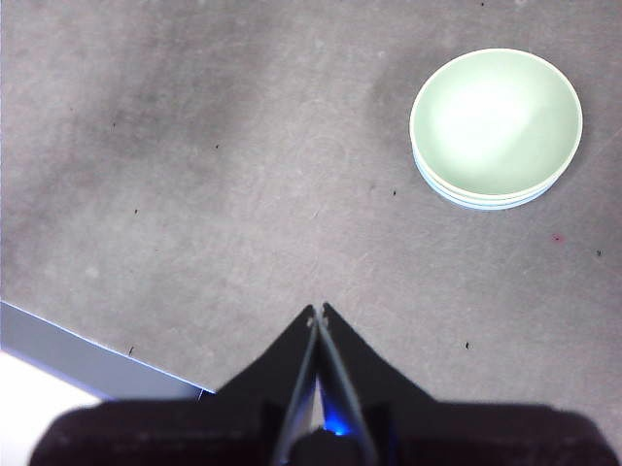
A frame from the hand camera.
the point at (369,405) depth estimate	7.4 cm
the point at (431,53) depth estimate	48.8 cm
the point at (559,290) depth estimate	40.6 cm
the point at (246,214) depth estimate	48.5 cm
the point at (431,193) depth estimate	45.1 cm
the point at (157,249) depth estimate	49.6 cm
